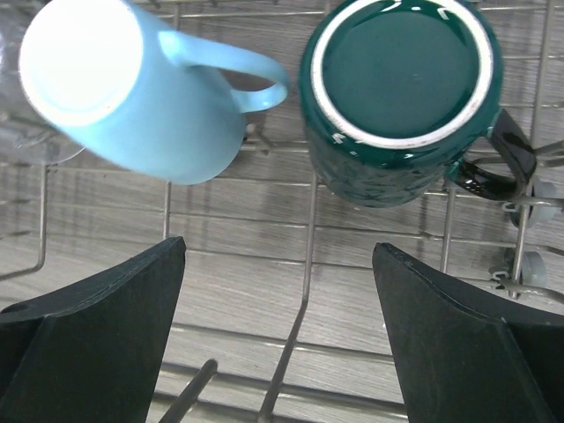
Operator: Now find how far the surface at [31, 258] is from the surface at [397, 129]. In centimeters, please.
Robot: Best guess: 34.1 centimeters.
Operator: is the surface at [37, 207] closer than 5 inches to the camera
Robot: no
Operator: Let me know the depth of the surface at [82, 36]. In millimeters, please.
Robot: About 137 millimeters from the camera.
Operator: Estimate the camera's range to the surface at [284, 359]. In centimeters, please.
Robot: I'd estimate 27.4 centimeters.
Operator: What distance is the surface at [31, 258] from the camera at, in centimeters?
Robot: Looks like 31.6 centimeters.
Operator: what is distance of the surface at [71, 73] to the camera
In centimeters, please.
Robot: Its depth is about 13.9 centimeters.
